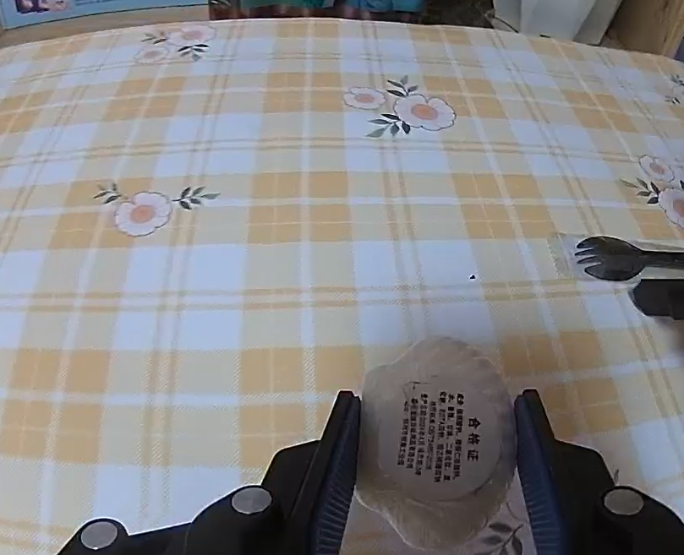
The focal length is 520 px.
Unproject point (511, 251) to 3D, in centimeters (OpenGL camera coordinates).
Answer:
(8.2, 1.3, -24.2)

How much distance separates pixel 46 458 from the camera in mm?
170

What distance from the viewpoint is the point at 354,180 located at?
0.874 feet

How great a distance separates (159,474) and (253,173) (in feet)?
0.518

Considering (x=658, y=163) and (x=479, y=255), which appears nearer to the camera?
(x=479, y=255)

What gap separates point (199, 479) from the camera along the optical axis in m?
0.171

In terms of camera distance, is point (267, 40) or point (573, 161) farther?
point (267, 40)

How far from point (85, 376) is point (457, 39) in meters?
0.354

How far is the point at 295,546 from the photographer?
71 millimetres

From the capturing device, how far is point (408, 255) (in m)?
0.237

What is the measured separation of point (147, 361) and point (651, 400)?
212 millimetres

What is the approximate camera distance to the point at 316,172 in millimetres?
269

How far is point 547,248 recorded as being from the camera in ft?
0.798

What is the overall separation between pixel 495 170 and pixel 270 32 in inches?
8.37

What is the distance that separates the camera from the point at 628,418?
187mm

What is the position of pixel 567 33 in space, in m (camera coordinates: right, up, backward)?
(0.210, 0.239, -0.430)
